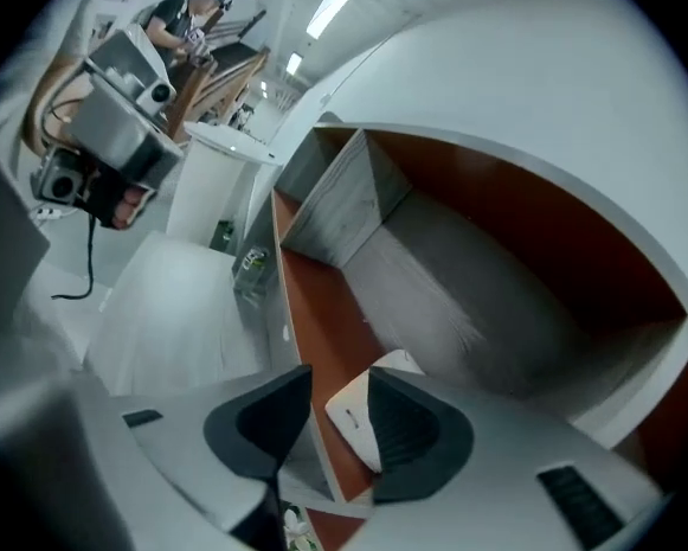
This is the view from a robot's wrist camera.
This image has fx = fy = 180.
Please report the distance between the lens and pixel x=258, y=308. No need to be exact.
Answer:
Maybe 551 mm.
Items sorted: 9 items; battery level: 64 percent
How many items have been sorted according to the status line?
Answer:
According to the status line, 9 items have been sorted.
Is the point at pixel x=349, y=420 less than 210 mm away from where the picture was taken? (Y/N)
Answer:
Y.
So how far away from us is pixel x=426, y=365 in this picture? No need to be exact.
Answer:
Roughly 185 mm from the viewpoint.
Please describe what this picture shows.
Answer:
A fisheye view shows a gripper in front of a white-edged shelving unit with reddish-brown inner panels, while a hand holds another device at the left and a person is visible in the background.
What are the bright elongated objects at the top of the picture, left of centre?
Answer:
They are ceiling lights.
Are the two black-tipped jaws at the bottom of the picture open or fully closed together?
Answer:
The jaws are open, with a gap between their tips.
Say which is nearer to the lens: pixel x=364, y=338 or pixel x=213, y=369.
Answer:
Pixel x=364, y=338 is nearer the lens.
